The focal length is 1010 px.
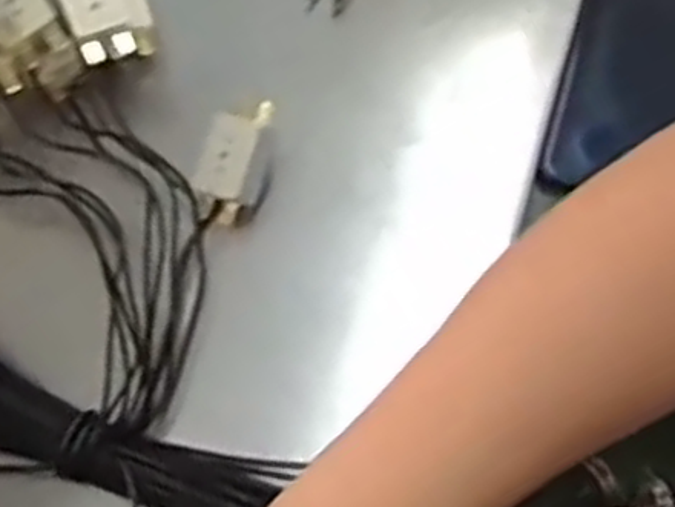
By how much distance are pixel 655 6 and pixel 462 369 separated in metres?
0.265

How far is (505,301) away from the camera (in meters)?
0.345

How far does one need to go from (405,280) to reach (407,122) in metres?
0.077

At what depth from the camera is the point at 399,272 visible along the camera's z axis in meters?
0.489

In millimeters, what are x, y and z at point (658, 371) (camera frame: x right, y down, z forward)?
(108, 40, 339)

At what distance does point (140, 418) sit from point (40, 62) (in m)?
0.171

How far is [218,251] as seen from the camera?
1.568 ft

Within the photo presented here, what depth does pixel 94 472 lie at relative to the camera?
1.394 ft

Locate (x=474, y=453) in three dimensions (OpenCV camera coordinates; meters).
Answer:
(0.045, 0.065, 0.328)

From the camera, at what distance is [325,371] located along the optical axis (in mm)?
479

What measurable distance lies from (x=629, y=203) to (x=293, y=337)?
0.187 m

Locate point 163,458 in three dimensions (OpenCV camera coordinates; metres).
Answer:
(-0.073, 0.086, 0.429)

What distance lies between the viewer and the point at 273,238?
48.4cm

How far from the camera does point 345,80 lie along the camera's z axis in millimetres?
497

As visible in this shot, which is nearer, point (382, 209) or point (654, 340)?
point (654, 340)

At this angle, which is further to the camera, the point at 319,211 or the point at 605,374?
the point at 319,211

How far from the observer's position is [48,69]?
19.21 inches

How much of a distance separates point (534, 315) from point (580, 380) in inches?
1.03

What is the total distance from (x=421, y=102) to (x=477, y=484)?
0.727 ft

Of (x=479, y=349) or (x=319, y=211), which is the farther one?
(x=319, y=211)

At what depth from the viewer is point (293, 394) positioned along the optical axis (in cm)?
47.3
